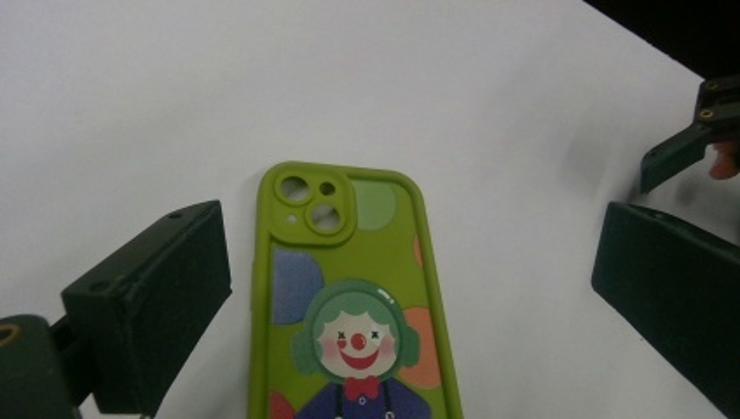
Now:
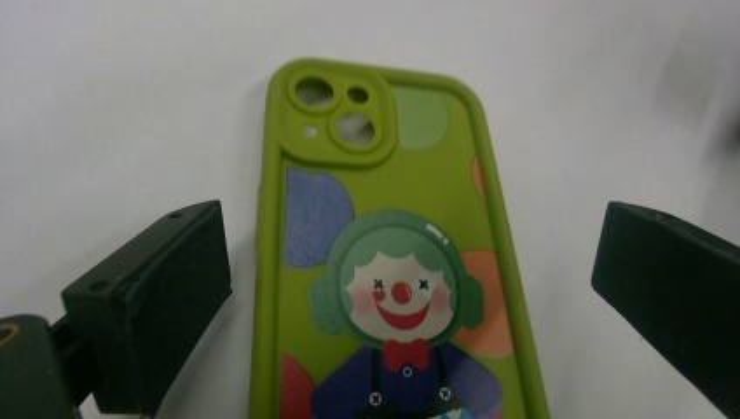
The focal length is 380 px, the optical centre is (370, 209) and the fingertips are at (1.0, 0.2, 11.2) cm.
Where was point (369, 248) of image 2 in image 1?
[335, 308]
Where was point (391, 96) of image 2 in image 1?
[352, 189]
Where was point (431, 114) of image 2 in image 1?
[383, 201]
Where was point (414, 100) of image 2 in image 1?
[370, 190]
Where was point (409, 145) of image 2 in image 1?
[365, 227]
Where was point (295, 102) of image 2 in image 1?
[280, 196]
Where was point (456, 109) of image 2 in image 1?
[402, 196]
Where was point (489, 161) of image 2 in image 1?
[426, 237]
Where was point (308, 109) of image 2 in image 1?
[289, 202]
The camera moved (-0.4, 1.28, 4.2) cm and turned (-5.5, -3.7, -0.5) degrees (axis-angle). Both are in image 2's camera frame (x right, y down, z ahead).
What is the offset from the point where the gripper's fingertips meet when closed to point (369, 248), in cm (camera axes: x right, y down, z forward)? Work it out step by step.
Match in image 1: (335, 308)
Lens distortion: small
Without the rotation = (335, 308) rotated by (5.5, 3.7, 0.5) degrees = (359, 269)
Shift in y = 269 - 248 = 21 px
Pixels from centre = 269 - 209 = 60 px
Depth = (focal length * move down - pixels from centre * move ahead) / shift = (380 * 1.28 - 60 * 4.2) / 21 = (486.4 - 252) / 21 = 234.4 / 21 = 11.2 cm
Right of the camera = (x - centre x) * depth / focal length = (369 - 370) * 11.2 / 380 = 0.0 cm
Down from the camera = (y - centre y) * depth / focal length = (248 - 209) * 11.2 / 380 = 1.1 cm
From the fingertips = (right, down, depth) - fingertips = (0.0, 1.1, 11.2) - (1.0, 0.2, 11.2) = (-1.0, 0.9, 0.0) cm
Between the fingers? yes
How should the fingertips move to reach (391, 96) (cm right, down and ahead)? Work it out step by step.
Match in image 1: (352, 189)
Lens distortion: small
Without the rotation = (352, 189) rotated by (5.5, 3.7, 0.5) degrees = (377, 152)
Shift in y = 152 - 96 = 56 px
Pixels from centre = 152 - 209 = -57 px
Depth = (focal length * move down - pixels from centre * move ahead) / shift = (380 * 1.28 - (-57) * 4.2) / 56 = (486.4 - (-239.4)) / 56 = 725.8 / 56 = 13.0 cm
Right of the camera = (x - centre x) * depth / focal length = (391 - 370) * 13.0 / 380 = 0.7 cm
Down from the camera = (y - centre y) * depth / focal length = (96 - 209) * 13.0 / 380 = -3.9 cm
From the fingertips = (right, down, depth) - fingertips = (0.7, -3.9, 13.0) - (1.0, 0.2, 11.2) = (-0.3, -4.1, 1.8) cm
Between the fingers? no
